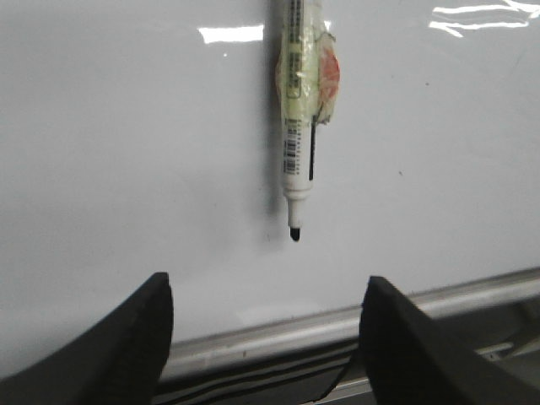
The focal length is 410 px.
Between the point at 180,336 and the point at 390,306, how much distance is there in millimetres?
152

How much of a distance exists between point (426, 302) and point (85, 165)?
20.1 cm

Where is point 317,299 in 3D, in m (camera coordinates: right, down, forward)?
(0.026, 0.063, 0.231)

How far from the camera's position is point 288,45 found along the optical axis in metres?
0.168

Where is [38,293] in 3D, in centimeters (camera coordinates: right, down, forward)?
(-10.7, 4.9, 19.3)

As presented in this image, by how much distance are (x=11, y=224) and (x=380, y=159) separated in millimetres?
173

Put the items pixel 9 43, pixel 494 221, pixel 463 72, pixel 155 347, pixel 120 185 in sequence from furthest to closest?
pixel 494 221 → pixel 463 72 → pixel 120 185 → pixel 9 43 → pixel 155 347

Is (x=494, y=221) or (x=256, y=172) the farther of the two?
(x=494, y=221)

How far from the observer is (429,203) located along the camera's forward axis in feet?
0.749

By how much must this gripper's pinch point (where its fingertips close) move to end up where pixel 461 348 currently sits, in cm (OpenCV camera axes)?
(3.7, -0.2, -3.6)

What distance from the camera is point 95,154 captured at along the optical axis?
18.1cm

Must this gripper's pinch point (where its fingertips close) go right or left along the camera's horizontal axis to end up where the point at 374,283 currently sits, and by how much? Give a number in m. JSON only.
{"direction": "right", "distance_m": 0.027}

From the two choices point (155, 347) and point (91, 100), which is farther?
point (91, 100)

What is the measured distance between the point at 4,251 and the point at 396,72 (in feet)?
0.643

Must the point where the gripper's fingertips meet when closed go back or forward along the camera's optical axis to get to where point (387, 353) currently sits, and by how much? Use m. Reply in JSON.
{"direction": "back", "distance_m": 0.021}

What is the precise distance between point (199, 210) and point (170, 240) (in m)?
0.020

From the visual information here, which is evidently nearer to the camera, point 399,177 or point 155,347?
point 155,347

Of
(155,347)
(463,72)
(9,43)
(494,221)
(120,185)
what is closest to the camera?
(155,347)

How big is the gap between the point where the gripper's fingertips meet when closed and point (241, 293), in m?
0.106

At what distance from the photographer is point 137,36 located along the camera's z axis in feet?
0.561

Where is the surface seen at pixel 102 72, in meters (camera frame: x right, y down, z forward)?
(-0.069, -0.047, 0.172)

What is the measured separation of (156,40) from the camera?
6.81 inches

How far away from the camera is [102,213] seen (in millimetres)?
189

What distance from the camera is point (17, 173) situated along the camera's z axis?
0.577 feet

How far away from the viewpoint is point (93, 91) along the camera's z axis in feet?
0.568

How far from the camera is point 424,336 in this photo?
3.28 inches

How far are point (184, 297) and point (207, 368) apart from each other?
0.140 ft
